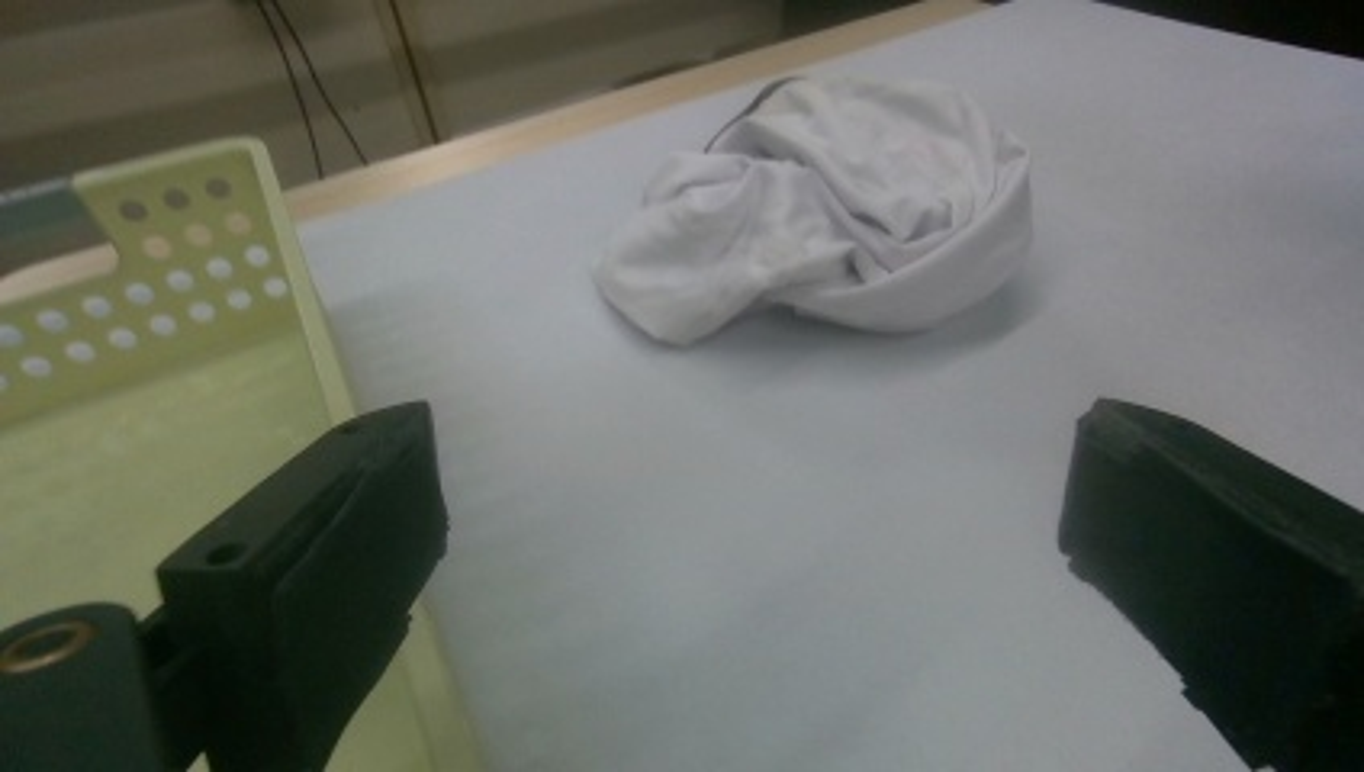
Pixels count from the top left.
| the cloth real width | 0.160 metres |
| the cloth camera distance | 0.271 metres |
